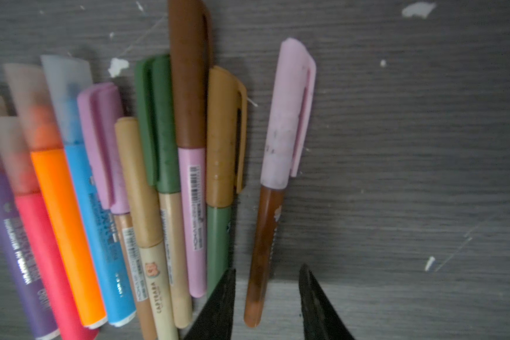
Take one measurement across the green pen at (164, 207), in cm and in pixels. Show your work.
True size ≈ 13.6 cm
Edge pixels: (151, 57), (175, 324)
Apparent size = sqrt((175 - 151)^2 + (324 - 57)^2) = 268 px
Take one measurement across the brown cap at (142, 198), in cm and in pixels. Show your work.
True size ≈ 6.1 cm
Edge pixels: (127, 117), (152, 246)
Apparent size = sqrt((152 - 127)^2 + (246 - 117)^2) = 131 px
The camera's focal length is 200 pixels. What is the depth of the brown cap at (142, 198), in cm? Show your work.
Depth = focal length * true size / apparent size = 200 * 6.1 / 131 = 9.3 cm
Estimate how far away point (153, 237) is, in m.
0.101
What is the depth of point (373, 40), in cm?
8.5
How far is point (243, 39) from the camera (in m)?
0.089
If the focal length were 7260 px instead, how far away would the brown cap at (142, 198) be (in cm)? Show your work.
Depth = focal length * true size / apparent size = 7260 * 6.1 / 131 = 338.1 cm
